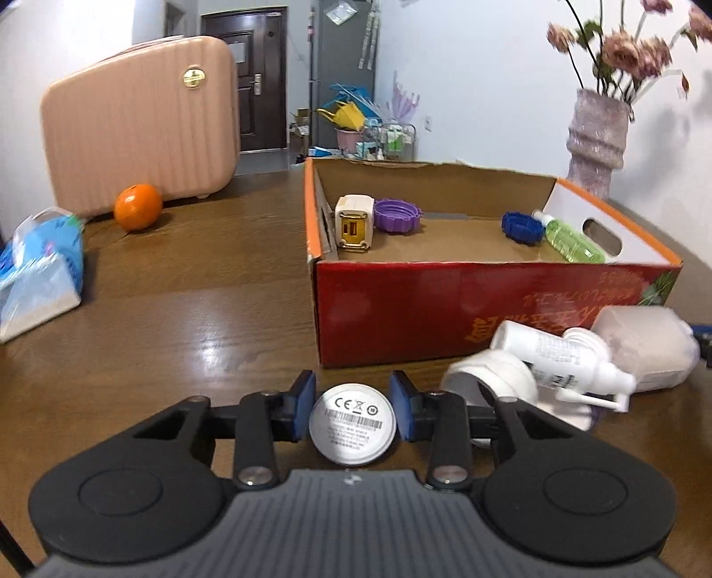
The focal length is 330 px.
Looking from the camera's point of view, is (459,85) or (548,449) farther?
(459,85)

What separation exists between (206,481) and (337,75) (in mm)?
3089

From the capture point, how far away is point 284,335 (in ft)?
0.70

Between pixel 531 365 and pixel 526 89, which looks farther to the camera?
pixel 526 89

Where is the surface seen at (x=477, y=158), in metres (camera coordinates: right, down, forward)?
(0.546, -0.618, 1.319)

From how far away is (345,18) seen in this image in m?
2.10

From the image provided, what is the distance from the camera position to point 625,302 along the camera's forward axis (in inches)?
7.76

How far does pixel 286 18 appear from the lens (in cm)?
316.6

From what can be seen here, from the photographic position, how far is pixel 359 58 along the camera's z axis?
2.37 meters

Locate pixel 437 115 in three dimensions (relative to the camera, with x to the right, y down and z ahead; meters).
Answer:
(0.456, -1.003, 1.604)

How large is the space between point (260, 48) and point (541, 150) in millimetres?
4162

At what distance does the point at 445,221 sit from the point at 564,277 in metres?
0.22

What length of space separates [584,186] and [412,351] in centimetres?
61.5

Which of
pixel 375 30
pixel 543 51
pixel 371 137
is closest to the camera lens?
pixel 543 51

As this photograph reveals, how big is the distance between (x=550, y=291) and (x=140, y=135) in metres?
0.48

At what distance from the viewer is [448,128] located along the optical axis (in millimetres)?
1510

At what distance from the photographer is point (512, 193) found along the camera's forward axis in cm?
37.4

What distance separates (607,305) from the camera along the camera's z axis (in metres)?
0.19

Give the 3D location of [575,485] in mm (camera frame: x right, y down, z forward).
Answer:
(44, 38, 48)

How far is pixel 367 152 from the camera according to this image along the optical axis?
2167 mm

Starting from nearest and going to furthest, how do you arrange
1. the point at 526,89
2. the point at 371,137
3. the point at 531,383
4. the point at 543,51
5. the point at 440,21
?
the point at 531,383
the point at 543,51
the point at 526,89
the point at 440,21
the point at 371,137

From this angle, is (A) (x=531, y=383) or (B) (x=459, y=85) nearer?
(A) (x=531, y=383)

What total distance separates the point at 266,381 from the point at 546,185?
16.15 inches
